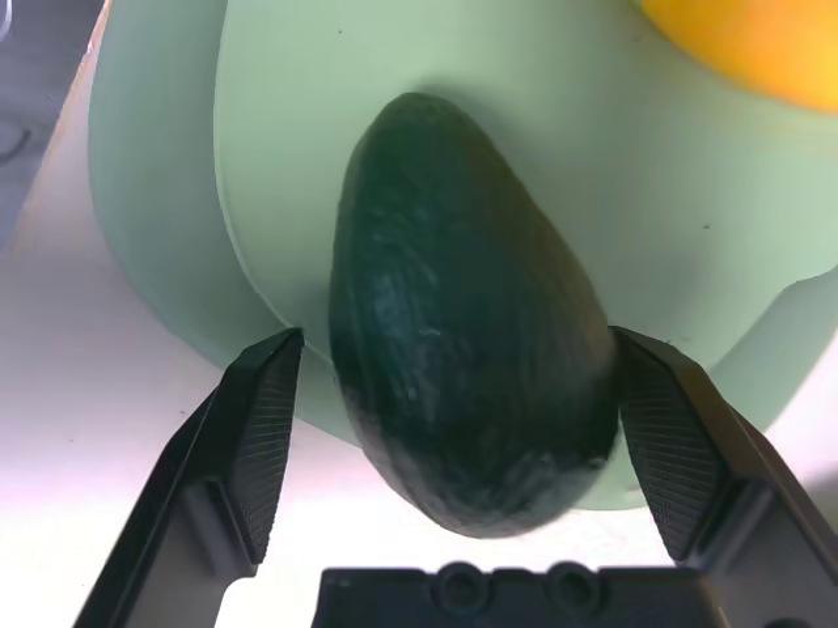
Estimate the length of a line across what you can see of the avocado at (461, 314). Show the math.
Physical span: about 5.5 cm
Edge pixels: (335, 367), (579, 265)
Span in the image = sqrt((579 - 335)^2 + (367 - 265)^2) = 264 px
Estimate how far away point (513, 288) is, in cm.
9.3
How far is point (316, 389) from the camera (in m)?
0.15
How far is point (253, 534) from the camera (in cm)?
8.9
